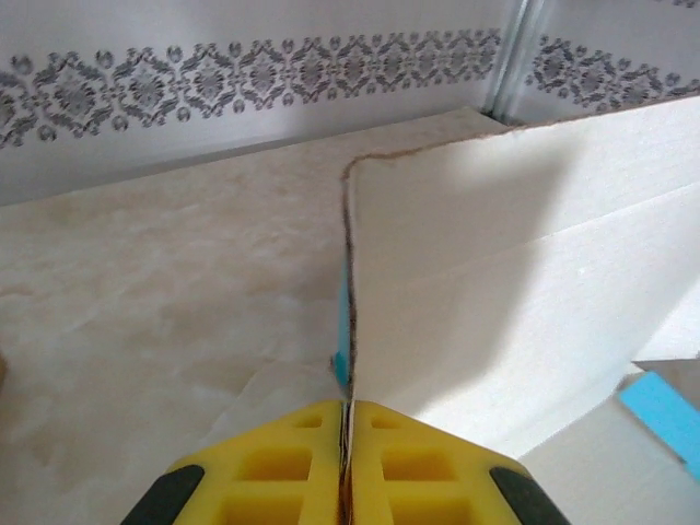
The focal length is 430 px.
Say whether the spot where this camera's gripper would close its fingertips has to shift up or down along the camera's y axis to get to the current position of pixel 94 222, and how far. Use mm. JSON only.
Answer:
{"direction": "up", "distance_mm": 70}

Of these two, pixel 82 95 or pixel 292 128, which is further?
pixel 292 128

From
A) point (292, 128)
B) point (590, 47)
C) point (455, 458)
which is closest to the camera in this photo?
point (455, 458)

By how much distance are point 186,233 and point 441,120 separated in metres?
0.401

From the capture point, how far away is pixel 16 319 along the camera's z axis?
267 millimetres

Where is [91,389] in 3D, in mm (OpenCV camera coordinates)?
(-140, 69, 237)

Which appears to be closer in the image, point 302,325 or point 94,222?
point 302,325

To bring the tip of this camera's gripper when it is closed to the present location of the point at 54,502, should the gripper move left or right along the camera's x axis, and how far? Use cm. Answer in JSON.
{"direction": "left", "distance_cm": 13.2}

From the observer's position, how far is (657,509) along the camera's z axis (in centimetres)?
21.8

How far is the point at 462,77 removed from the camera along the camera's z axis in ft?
2.036

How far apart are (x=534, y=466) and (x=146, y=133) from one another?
16.58 inches

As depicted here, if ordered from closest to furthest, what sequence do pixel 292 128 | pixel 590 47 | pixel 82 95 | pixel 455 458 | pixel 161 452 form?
1. pixel 455 458
2. pixel 161 452
3. pixel 82 95
4. pixel 292 128
5. pixel 590 47

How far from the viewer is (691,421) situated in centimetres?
23.0

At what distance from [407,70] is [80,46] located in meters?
0.372

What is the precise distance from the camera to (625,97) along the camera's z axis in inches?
21.50

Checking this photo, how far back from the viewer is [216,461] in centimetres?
6.6

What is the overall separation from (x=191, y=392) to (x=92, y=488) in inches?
2.48

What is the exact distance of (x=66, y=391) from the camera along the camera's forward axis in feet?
0.771

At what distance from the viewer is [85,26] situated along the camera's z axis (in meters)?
0.344

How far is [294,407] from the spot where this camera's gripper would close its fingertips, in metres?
0.157

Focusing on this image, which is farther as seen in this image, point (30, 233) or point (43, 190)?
point (43, 190)

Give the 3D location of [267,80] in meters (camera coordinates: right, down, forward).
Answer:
(-0.080, -0.198, 0.457)

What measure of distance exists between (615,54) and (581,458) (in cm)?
53.1

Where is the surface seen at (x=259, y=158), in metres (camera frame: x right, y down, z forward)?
(-0.088, -0.115, 0.458)

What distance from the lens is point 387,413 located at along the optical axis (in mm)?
83

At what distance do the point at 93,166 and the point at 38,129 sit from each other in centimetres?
5.2

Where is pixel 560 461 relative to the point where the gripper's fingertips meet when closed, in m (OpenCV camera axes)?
(0.118, 0.072, 0.138)
